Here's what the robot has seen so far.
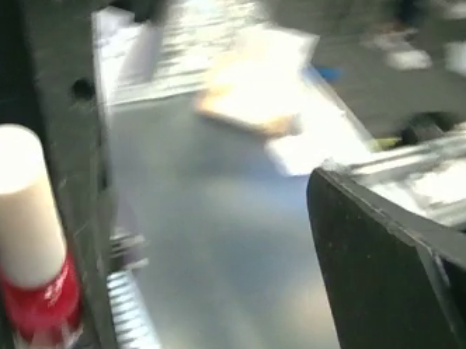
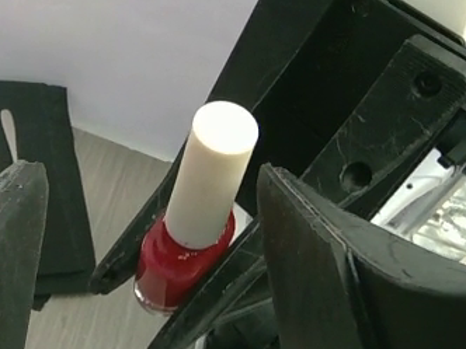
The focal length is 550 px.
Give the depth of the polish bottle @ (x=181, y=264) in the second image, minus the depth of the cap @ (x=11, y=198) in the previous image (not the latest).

2.0 inches.

